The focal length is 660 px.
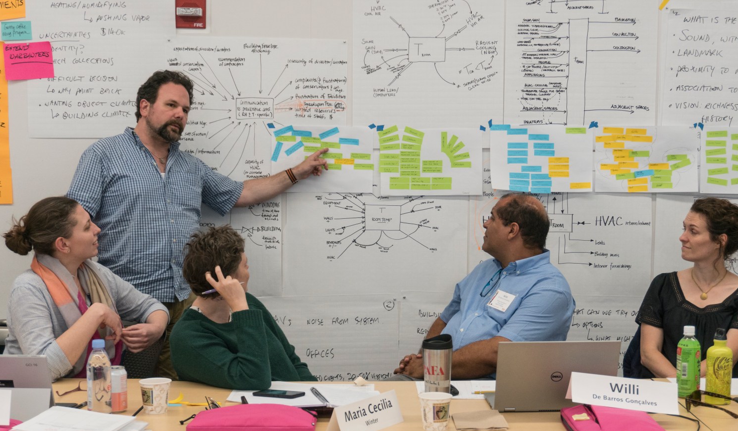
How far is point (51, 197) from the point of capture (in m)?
2.68

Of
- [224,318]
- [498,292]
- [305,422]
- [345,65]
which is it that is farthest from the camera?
[345,65]

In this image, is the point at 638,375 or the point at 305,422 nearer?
the point at 305,422

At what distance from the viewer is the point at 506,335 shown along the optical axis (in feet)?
9.11

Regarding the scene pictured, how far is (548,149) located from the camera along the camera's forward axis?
11.7ft

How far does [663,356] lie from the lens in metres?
2.97

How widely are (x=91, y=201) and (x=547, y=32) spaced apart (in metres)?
2.51

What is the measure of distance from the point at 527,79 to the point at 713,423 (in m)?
2.10

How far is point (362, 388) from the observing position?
2.30 m

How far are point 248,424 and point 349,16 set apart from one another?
237cm

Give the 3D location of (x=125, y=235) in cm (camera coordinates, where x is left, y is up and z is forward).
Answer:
(119, -10, 323)

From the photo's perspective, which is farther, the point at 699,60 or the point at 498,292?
the point at 699,60

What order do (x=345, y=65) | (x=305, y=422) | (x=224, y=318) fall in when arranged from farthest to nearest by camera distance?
(x=345, y=65) > (x=224, y=318) > (x=305, y=422)

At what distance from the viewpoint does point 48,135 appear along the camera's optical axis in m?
3.48

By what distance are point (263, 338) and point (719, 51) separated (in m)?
2.95

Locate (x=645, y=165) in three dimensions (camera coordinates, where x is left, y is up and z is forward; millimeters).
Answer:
(-1522, 276, 3585)

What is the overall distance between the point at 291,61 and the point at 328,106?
31cm

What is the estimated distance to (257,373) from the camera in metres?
2.21

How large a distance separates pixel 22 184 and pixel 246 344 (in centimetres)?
201

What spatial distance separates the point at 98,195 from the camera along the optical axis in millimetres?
3211

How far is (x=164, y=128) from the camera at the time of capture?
3.27m

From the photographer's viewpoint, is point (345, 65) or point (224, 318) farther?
point (345, 65)

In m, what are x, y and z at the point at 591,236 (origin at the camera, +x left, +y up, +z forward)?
(-1.23, -0.12, 3.60)
